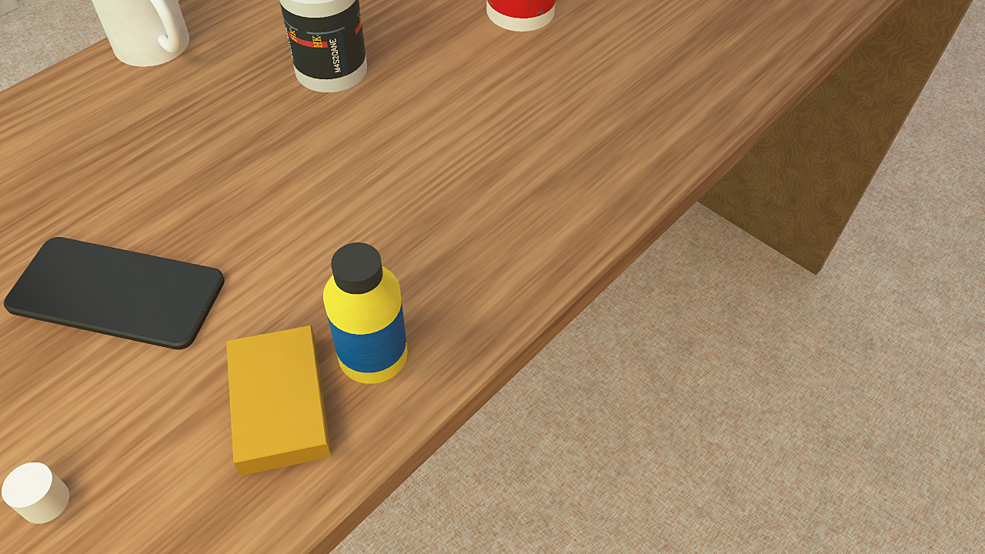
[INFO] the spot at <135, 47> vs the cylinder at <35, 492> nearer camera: the cylinder at <35, 492>
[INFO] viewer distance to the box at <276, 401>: 21.1 in
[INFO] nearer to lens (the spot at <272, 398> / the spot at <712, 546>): the spot at <272, 398>
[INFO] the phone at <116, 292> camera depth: 23.7 in
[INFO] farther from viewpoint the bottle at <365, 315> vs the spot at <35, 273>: the spot at <35, 273>
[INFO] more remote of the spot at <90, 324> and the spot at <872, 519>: the spot at <872, 519>
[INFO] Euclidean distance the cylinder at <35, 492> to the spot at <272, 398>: 5.7 in
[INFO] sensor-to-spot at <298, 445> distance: 20.4 in
